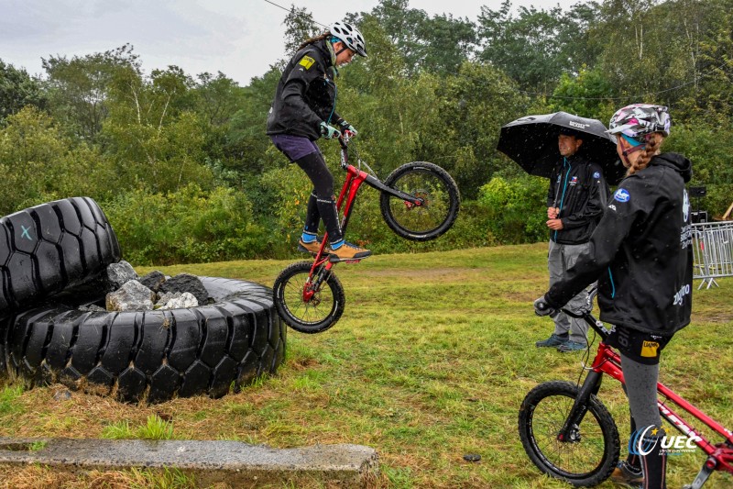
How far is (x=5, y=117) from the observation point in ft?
127

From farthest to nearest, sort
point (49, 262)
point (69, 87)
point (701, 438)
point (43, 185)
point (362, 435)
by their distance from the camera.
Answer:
1. point (69, 87)
2. point (43, 185)
3. point (49, 262)
4. point (362, 435)
5. point (701, 438)

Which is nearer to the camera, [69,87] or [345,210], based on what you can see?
[345,210]

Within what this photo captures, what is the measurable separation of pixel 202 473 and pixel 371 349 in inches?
137

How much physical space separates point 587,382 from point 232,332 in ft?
9.87

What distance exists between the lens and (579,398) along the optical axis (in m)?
3.63

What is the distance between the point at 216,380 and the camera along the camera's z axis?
522 cm

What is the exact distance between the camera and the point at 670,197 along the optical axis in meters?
3.09

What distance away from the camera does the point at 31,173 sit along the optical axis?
2422 centimetres

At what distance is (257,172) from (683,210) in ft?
129

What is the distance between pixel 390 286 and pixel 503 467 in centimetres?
861

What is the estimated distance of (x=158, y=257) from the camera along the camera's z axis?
64.4 ft

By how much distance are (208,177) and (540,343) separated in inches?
1118

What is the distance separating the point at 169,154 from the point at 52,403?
30.3 meters

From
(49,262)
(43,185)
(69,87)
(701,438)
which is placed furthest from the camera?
(69,87)

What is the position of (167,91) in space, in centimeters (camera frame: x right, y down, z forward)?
(-1184, -909, 3525)

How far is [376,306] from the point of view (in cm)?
1053

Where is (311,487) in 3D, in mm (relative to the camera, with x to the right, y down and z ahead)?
(-332, 1455, 3557)

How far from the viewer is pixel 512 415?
495cm

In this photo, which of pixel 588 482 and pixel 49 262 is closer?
pixel 588 482

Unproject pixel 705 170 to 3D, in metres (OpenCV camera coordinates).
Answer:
(13.28, -2.91, 23.27)

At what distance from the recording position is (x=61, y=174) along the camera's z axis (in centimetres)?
2591
